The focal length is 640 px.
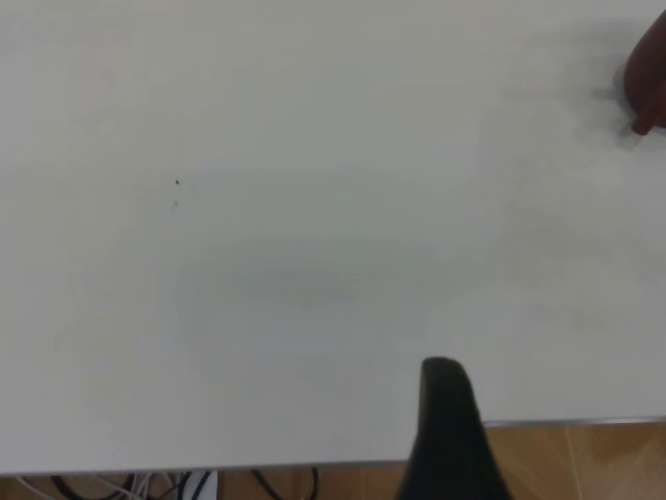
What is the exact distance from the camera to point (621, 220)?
527 mm

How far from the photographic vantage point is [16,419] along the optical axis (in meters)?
0.472

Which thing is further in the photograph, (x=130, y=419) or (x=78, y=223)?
(x=78, y=223)

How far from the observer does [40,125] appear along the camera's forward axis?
0.564 meters

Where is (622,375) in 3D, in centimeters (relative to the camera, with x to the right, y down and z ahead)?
(21.1, 8.8, 48.2)

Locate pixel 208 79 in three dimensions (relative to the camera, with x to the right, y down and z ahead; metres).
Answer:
(-0.119, -0.161, 0.580)

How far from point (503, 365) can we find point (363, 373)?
106 mm

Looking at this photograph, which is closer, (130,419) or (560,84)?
(130,419)

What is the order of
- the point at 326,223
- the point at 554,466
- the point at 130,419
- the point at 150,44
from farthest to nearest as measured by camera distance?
the point at 554,466
the point at 150,44
the point at 326,223
the point at 130,419

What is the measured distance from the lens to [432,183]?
1.773 feet

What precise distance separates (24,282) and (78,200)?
79 mm

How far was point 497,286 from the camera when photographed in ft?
1.663

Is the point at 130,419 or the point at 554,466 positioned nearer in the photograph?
the point at 130,419

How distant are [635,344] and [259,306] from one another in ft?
0.950

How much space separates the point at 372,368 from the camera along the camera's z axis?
1.587ft

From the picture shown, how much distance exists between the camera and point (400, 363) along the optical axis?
483mm

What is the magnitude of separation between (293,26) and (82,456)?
0.411m

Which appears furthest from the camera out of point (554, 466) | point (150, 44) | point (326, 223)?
point (554, 466)

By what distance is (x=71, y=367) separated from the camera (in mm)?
486

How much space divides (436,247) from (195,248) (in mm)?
197

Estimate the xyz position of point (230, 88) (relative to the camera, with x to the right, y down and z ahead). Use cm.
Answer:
(-9.9, -15.3, 57.7)

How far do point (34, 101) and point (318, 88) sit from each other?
0.253 meters

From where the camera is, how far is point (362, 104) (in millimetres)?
570
